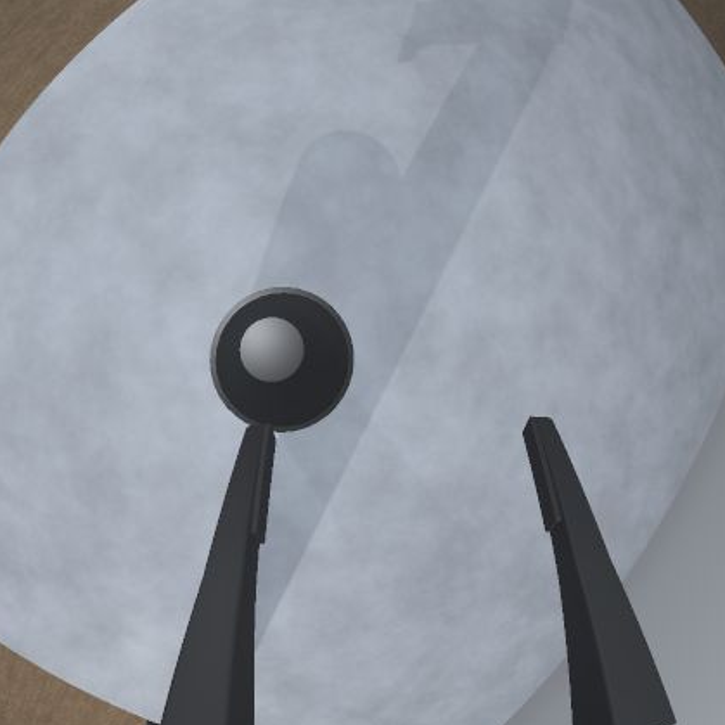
How far does the camera sit from the cup @ (x=281, y=359), in inches? Format: JSON
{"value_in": 12.3}
How far does the camera sit from the spot at (x=104, y=281), in inches? Format: JSON
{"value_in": 10.9}
How far does the camera sit from the spot at (x=85, y=118), in inches? Format: JSON
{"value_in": 10.1}
